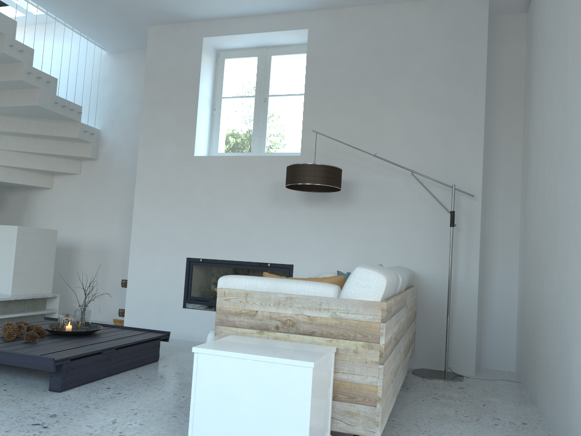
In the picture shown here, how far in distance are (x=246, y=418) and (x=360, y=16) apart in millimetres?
3913

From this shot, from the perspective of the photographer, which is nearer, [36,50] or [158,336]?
[158,336]

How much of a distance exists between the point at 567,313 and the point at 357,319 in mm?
1175

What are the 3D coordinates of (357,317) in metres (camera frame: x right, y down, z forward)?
(0.29, 0.40, 2.19)

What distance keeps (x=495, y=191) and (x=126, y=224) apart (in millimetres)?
4005

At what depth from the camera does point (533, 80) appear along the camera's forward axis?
4.01 metres

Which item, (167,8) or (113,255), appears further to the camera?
(113,255)

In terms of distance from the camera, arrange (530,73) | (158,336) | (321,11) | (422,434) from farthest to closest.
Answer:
1. (321,11)
2. (530,73)
3. (158,336)
4. (422,434)

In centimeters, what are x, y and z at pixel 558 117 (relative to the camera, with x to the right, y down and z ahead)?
(159, -63, 299)

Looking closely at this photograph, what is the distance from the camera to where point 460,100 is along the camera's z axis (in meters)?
4.33

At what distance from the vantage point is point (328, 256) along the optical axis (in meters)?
4.56

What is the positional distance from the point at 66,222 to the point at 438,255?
440cm

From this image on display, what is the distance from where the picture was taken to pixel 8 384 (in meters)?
3.03

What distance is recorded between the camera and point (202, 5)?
4.85 m

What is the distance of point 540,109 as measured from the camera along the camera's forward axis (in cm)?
360

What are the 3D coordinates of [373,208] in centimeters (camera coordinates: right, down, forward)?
(73, -14, 448)

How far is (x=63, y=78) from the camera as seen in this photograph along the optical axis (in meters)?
6.33

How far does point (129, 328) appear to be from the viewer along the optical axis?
4.16 m

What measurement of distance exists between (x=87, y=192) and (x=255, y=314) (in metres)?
4.46

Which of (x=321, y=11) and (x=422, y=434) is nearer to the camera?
(x=422, y=434)

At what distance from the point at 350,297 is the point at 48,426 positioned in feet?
5.11

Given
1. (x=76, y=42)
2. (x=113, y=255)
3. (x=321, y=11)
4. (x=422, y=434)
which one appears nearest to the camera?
(x=422, y=434)

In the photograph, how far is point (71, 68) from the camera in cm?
630
